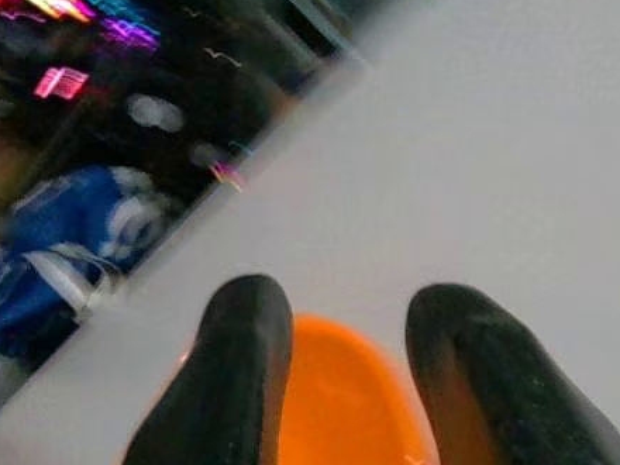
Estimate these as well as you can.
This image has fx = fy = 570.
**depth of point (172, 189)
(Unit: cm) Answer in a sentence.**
The distance from the camera to point (172, 189) is 87.2 centimeters.

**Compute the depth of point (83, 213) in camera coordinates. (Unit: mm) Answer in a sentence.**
Relative to the camera, point (83, 213) sits at a depth of 804 millimeters.

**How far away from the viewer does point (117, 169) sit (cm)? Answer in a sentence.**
Point (117, 169) lies at roughly 85.7 centimeters from the camera.

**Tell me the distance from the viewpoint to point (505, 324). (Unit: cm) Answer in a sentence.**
The estimated depth of point (505, 324) from the camera is 7.8 centimeters.

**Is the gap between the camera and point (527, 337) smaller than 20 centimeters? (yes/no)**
yes

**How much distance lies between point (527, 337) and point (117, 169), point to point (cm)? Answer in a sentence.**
The Euclidean distance from point (527, 337) to point (117, 169) measures 84.9 centimeters.

